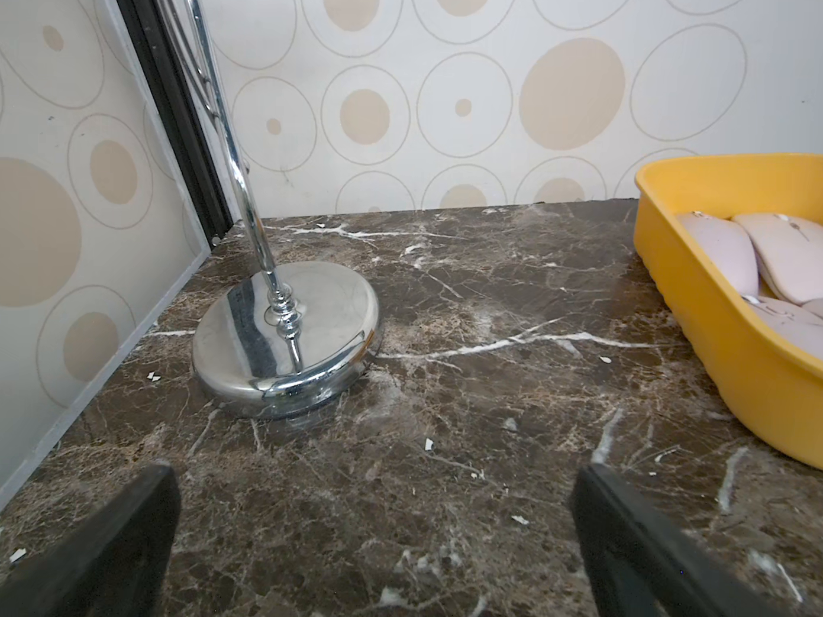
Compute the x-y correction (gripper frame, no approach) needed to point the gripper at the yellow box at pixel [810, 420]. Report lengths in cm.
Right: 19.3 centimeters, then down: 4.9 centimeters

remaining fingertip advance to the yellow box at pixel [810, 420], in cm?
Approx. 6.4 centimeters

